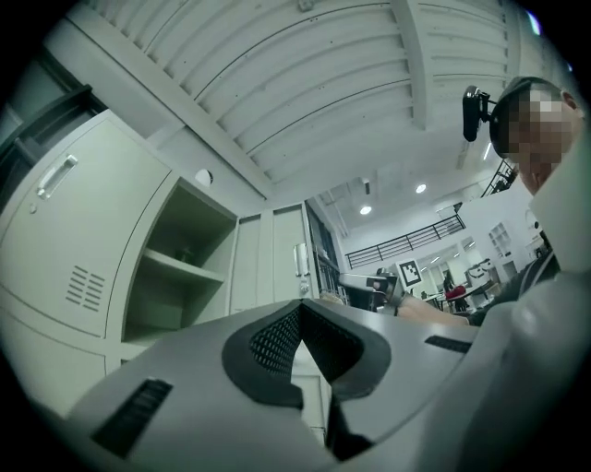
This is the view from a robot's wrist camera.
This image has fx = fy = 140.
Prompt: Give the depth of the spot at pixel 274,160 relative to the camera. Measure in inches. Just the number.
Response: 57.1

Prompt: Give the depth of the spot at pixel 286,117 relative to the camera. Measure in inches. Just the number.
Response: 41.9

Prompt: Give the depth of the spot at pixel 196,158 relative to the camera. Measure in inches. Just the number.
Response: 35.5

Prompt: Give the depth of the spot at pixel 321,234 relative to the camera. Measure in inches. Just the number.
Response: 215.8

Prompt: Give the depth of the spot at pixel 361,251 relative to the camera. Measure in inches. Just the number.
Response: 251.4

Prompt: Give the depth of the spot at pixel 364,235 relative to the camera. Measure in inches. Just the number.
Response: 256.2

